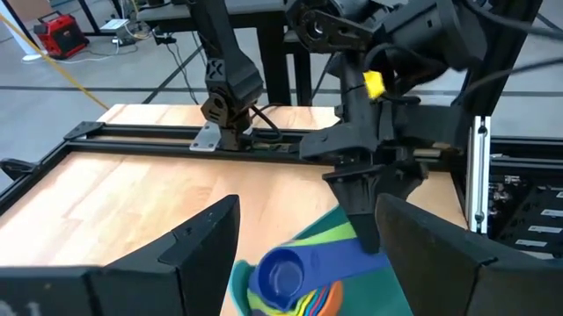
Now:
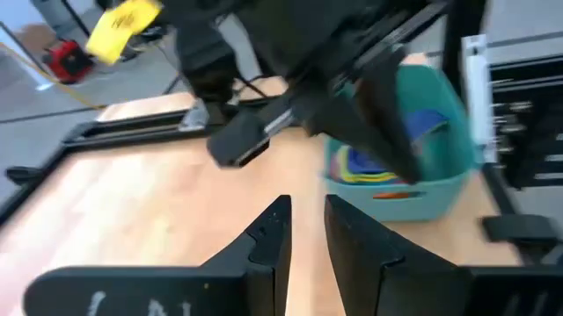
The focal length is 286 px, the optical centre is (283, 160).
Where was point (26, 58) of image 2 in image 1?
[15, 24]
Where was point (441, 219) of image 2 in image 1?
hidden
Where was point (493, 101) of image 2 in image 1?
[490, 172]
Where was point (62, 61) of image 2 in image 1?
[55, 35]
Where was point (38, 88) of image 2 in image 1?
[24, 58]
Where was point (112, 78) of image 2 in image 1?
[105, 61]
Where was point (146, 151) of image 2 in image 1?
[152, 163]
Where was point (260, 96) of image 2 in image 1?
[270, 126]
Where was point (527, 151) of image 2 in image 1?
[511, 218]
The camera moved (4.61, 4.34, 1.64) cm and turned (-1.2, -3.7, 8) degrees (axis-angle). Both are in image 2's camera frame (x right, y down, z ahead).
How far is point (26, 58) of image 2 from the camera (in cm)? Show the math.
Same point in image 1: (15, 24)
Lens distortion: small
With the camera's turn undone = (15, 24) rotated by (1.2, 3.7, -8) degrees = (30, 60)
Shift in x = 30 - 26 = 4 px, too small to triangulate
Depth ≈ 350.0 cm
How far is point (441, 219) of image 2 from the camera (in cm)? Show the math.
Same point in image 1: hidden, so can't triangulate
Depth ≈ 29.1 cm
